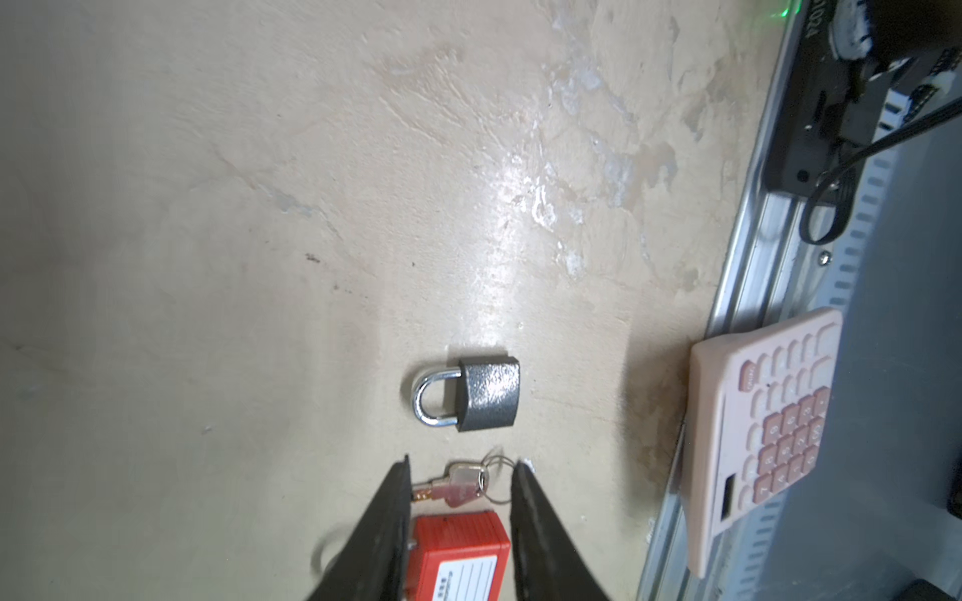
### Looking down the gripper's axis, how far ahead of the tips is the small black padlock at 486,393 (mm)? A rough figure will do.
About 57 mm along the axis.

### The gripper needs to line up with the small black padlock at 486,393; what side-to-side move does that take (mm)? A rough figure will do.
I'd say 13 mm right.

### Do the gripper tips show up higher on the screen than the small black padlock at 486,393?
No.

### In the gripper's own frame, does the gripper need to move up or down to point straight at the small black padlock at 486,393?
Move the gripper down.

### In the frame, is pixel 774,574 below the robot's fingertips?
Yes.

